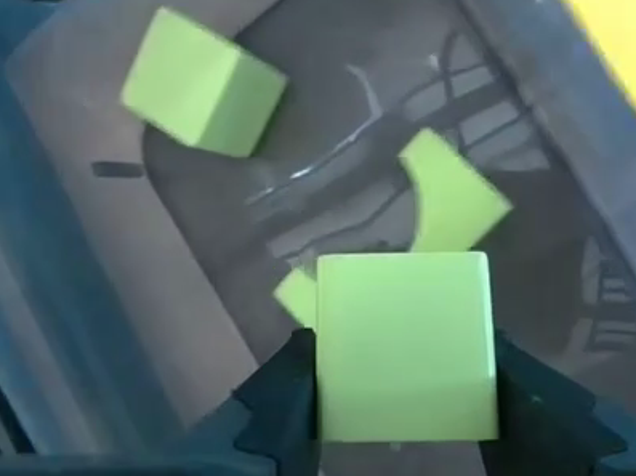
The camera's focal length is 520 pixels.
the light green block at (404, 346) width (real) (millimeters) = 29
depth of the light green block at (404, 346) (millimeters) = 87
